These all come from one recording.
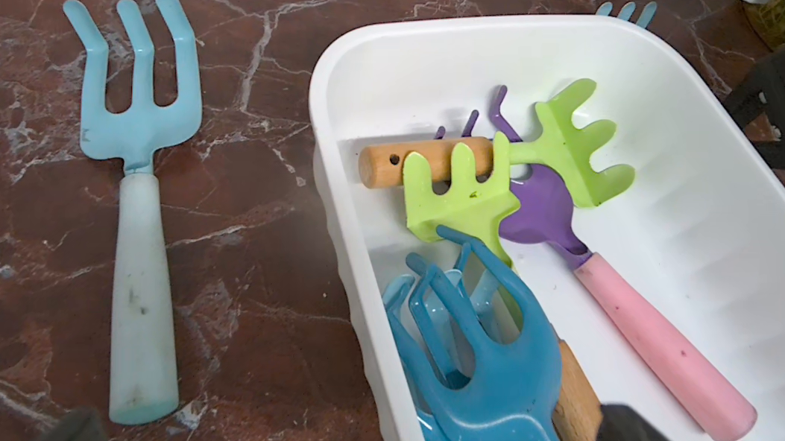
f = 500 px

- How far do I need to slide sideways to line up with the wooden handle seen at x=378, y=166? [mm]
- Right by 16 mm
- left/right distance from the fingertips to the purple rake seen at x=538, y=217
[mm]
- Right by 113 mm
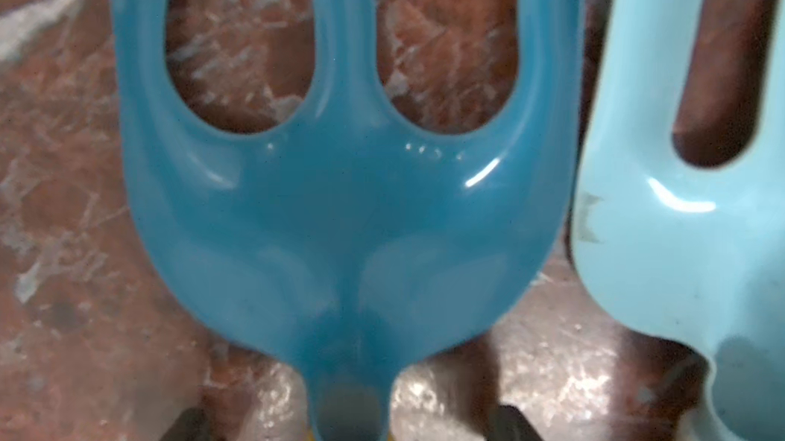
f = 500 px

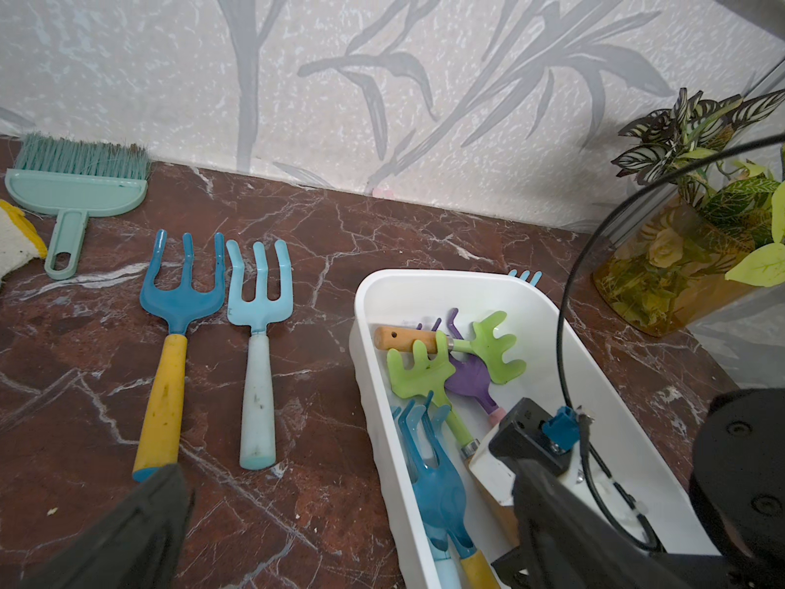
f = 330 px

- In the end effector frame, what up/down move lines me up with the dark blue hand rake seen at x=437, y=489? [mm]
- Down by 155 mm
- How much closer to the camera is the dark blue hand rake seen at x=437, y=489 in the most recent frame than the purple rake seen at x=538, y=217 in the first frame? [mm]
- 44 mm
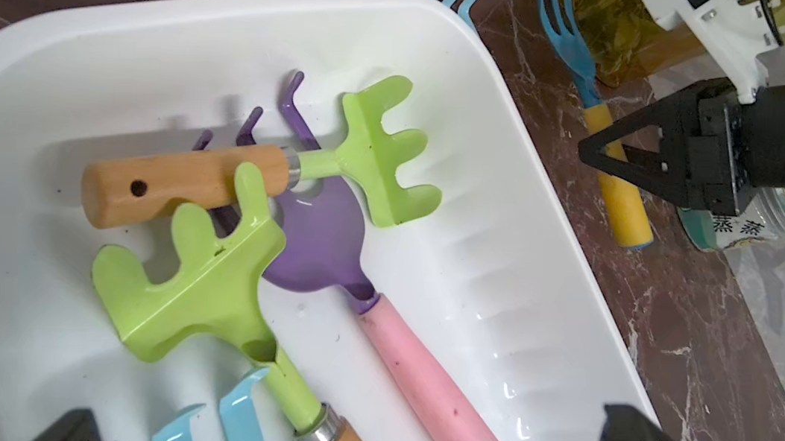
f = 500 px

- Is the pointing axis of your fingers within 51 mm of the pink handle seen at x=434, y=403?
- Nope
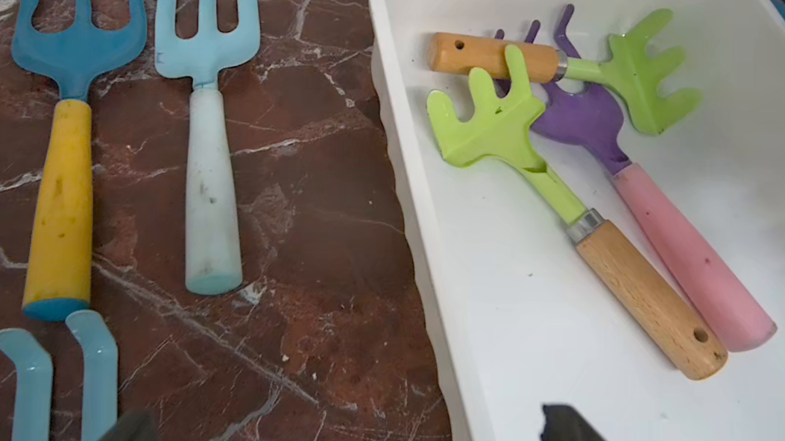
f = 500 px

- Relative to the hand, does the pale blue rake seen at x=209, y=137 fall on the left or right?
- Left
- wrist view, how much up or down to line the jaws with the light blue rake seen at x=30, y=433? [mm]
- Down by 98 mm
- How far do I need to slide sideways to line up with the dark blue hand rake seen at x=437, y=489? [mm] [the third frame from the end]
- Right by 69 mm
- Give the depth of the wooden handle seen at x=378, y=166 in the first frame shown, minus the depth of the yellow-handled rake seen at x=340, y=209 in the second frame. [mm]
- 190 mm
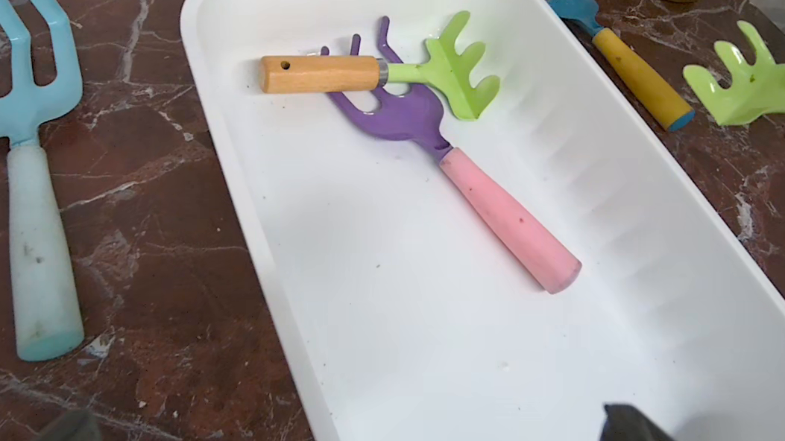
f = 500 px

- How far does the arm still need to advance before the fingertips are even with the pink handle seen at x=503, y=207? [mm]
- Around 198 mm
